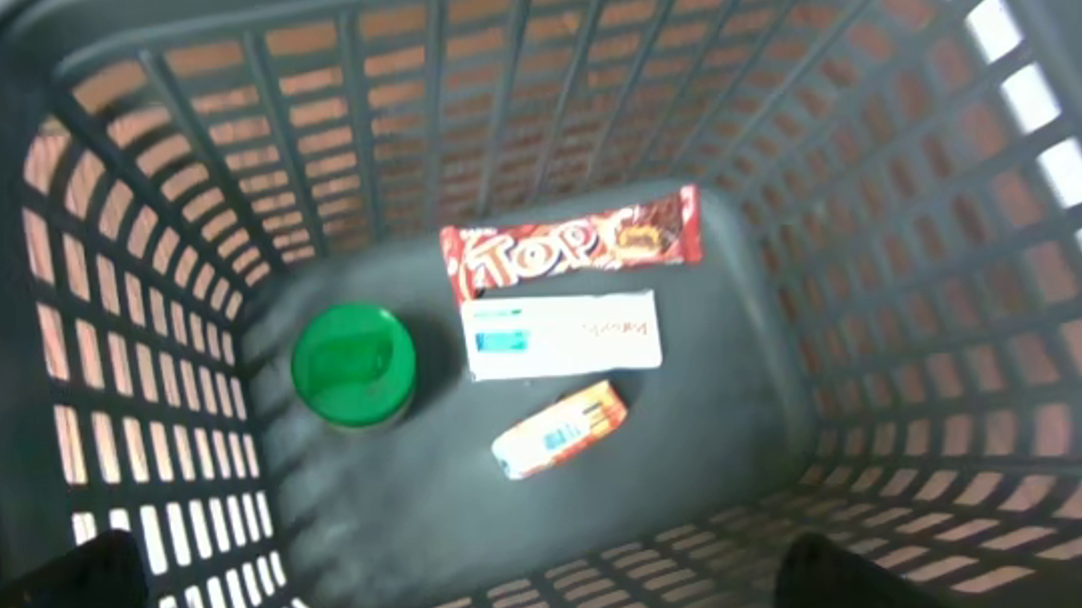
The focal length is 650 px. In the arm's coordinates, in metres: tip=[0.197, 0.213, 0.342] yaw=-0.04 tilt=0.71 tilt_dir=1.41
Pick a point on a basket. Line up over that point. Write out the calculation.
Basket: pixel (181, 153)
Where the gripper would land: (404, 515)
Error right in the picture ≈ -0.106 m
Error up in the picture ≈ 0.157 m
Picture right, in the arm's axes = (cos(yaw), sin(yaw)) = (cos(-0.04), sin(-0.04)) = (0.999, -0.040)
Picture up, in the arm's axes = (-sin(yaw), cos(yaw)) = (0.040, 0.999)
Move = error right × picture right + error up × picture up = -0.106 × (0.999, -0.040) + 0.157 × (0.040, 0.999) = (-0.100, 0.161) m
Target = tip + move = (0.197, 0.213) + (-0.100, 0.161) = (0.097, 0.374) m
Length of the move = √((-0.100)² + 0.161²) = 0.190 m
Already lined up (within 0.02 m)? 0.190 ≥ 0.02, so no
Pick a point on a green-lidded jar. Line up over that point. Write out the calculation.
Green-lidded jar: pixel (356, 348)
Where the gripper would land: (404, 515)
Error right in the picture ≈ -0.030 m
Error up in the picture ≈ 0.088 m
Picture right, in the arm's axes = (cos(yaw), sin(yaw)) = (cos(-0.04), sin(-0.04)) = (0.999, -0.040)
Picture up, in the arm's axes = (-sin(yaw), cos(yaw)) = (0.040, 0.999)
Move = error right × picture right + error up × picture up = -0.030 × (0.999, -0.040) + 0.088 × (0.040, 0.999) = (-0.026, 0.089) m
Target = tip + move = (0.197, 0.213) + (-0.026, 0.089) = (0.171, 0.302) m
Length of the move = √((-0.026)² + 0.089²) = 0.093 m
Already lined up (within 0.02 m)? 0.093 ≥ 0.02, so no
